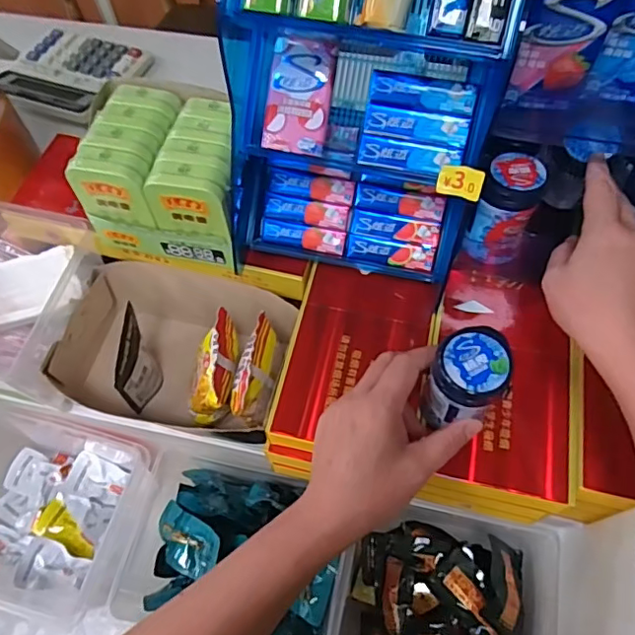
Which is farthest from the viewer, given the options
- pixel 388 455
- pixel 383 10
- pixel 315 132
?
pixel 315 132

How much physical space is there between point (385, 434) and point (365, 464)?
22 millimetres

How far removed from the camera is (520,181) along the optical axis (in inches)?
15.68

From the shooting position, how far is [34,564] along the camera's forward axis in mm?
543

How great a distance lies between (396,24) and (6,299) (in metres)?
0.414

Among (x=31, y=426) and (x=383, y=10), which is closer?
(x=383, y=10)

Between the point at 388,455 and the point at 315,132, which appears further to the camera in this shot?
the point at 315,132

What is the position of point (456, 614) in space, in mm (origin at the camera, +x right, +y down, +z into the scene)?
(129, 277, 510)

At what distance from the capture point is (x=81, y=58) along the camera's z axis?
737 millimetres

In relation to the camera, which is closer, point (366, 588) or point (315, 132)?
point (315, 132)

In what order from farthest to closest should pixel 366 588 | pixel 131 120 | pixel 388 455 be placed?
pixel 366 588 → pixel 131 120 → pixel 388 455

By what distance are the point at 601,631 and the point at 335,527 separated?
0.736 ft

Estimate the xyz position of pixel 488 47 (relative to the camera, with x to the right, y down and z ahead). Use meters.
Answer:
(0.095, -0.150, 0.304)

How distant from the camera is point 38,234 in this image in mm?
522

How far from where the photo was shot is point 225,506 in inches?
20.06

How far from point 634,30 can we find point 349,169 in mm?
208

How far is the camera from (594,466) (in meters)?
0.383

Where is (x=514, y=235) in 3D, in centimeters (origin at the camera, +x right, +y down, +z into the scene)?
(15.3, -6.4, 42.6)

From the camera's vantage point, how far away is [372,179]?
439mm

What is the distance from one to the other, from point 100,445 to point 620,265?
53.3cm

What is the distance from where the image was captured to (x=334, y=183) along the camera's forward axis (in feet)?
1.453

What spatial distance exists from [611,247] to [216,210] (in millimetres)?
273

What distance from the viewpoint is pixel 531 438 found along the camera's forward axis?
393mm
